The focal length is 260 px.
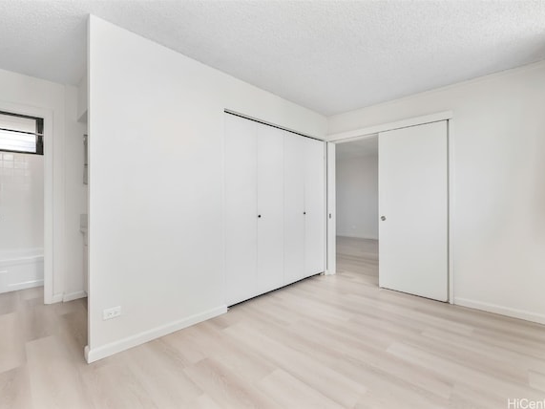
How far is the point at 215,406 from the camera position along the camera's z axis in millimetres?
1448

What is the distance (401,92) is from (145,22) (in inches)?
109

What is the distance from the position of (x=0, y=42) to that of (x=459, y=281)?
16.2 feet

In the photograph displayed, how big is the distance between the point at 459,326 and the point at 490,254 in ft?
2.90

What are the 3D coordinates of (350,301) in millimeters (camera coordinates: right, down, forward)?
(912, 1123, 2932)

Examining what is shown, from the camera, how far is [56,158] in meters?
3.03

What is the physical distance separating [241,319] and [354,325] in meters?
1.08

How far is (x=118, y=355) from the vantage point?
1.95 m

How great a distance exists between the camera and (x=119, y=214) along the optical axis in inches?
79.5

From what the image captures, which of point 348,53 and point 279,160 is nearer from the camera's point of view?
point 348,53

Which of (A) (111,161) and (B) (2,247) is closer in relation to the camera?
(A) (111,161)

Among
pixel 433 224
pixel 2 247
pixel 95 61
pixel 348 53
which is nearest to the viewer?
pixel 95 61

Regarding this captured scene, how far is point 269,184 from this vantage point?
3218mm

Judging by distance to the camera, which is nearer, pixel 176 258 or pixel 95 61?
pixel 95 61

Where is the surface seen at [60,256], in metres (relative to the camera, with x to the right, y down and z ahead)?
(-2.45, 0.60, 3.05)

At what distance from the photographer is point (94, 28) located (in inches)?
74.4

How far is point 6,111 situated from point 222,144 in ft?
7.49

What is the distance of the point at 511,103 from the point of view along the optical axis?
250 cm

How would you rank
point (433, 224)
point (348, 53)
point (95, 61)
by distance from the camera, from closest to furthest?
point (95, 61)
point (348, 53)
point (433, 224)

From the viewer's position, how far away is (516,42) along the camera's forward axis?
6.81 feet

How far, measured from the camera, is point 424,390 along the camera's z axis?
1526 mm

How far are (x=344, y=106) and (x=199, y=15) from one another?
2.31 meters

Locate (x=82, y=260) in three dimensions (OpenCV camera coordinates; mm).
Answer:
(-2318, 683, 3206)
